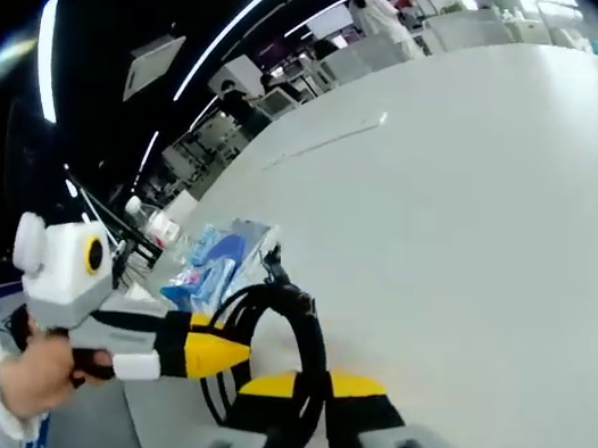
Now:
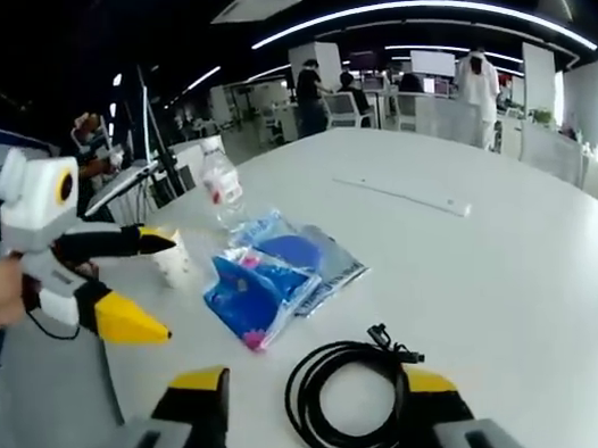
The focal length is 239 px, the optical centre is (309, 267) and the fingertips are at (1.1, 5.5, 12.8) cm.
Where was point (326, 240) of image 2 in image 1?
[245, 225]
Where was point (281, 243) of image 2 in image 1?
[216, 250]
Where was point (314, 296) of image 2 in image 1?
[231, 279]
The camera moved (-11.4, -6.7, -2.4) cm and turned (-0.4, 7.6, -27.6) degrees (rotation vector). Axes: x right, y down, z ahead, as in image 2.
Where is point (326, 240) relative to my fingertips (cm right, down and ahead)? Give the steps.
Same point in image 1: (245, 225)
Lens distortion: small
Without the rotation = (245, 225) rotated by (0.4, -7.6, 27.6) degrees = (240, 188)
Shift in x = 240 − 326 = -86 px
Pixels from centre = 240 − 309 = -69 px
Depth = (focal length × move right − pixels from centre × move ahead) ÷ shift = (239 × (-11.4) − (-69) × (-2.4)) ÷ (-86) = (-2724.6 − 165.6) ÷ (-86) = -2890.2 ÷ (-86) = 33.6 cm
Right of the camera = (x − centre x) × depth ÷ focal length = (326 − 309) × 33.6 ÷ 239 = 2.4 cm
Down from the camera = (y − centre y) × depth ÷ focal length = (240 − 267) × 33.6 ÷ 239 = -3.8 cm
From the fingertips = (right, down, depth) − fingertips = (2.4, -3.8, 33.6) − (1.1, 5.5, 12.8) = (1.3, -9.3, 20.8) cm
Between the fingers? no
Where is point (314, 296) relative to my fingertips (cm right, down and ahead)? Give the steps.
Same point in image 1: (231, 279)
Lens distortion: small
Without the rotation = (231, 279) rotated by (0.4, -7.6, 27.6) degrees = (199, 231)
Shift in x = 199 − 314 = -115 px
Pixels from centre = 199 − 309 = -110 px
Depth = (focal length × move right − pixels from centre × move ahead) ÷ shift = (239 × (-11.4) − (-110) × (-2.4)) ÷ (-115) = (-2724.6 − 264) ÷ (-115) = -2988.6 ÷ (-115) = 26.0 cm
Right of the camera = (x − centre x) × depth ÷ focal length = (314 − 309) × 26.0 ÷ 239 = 0.5 cm
Down from the camera = (y − centre y) × depth ÷ focal length = (296 − 267) × 26.0 ÷ 239 = 3.2 cm
From the fingertips = (right, down, depth) − fingertips = (0.5, 3.2, 26.0) − (1.1, 5.5, 12.8) = (-0.6, -2.3, 13.2) cm
Between the fingers? no
